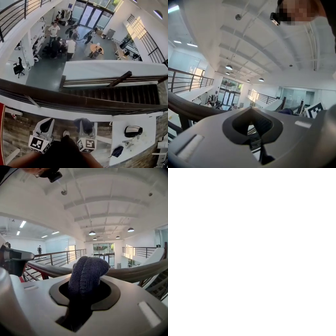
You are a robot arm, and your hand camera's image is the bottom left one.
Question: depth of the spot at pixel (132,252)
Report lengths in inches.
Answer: 156.6

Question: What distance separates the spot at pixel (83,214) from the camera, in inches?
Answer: 124.2

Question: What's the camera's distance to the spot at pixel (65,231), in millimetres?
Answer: 2871

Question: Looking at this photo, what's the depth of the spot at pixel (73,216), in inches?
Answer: 130.5

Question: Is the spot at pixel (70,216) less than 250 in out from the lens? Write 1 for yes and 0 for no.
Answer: 1

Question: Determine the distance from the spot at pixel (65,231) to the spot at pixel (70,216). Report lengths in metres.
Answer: 1.371

